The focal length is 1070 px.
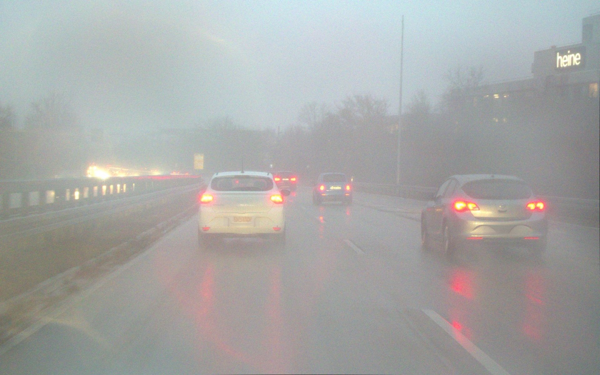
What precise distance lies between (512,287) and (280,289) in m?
4.32

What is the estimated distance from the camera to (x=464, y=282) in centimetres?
1781

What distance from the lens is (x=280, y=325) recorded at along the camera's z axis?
64.6 feet

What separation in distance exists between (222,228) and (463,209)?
4.64 m

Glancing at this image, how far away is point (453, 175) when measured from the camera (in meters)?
17.9

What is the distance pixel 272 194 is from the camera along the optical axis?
19.8 m

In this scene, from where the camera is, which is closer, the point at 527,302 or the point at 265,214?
the point at 527,302

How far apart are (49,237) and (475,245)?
7.38 m

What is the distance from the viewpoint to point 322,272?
64.2ft

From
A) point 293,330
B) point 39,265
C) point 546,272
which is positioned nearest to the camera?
point 39,265

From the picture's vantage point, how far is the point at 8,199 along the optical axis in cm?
1598

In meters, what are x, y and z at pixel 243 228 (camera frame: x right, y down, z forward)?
(-1.00, 0.83, 19.77)

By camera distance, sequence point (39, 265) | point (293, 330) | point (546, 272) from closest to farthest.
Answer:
point (39, 265), point (546, 272), point (293, 330)

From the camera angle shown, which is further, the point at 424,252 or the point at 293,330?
the point at 293,330

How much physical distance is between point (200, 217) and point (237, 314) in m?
1.89

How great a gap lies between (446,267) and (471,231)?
0.75 m

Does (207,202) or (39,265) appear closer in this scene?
(39,265)

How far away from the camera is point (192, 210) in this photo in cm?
1988

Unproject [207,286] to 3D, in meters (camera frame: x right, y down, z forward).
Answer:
(-1.66, 1.87, 19.69)

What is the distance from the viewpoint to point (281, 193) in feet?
65.3

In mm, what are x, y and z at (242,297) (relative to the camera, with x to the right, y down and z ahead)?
(-1014, 2080, 19674)

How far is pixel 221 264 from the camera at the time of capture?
1972 cm

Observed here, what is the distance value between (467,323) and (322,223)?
11.5 feet
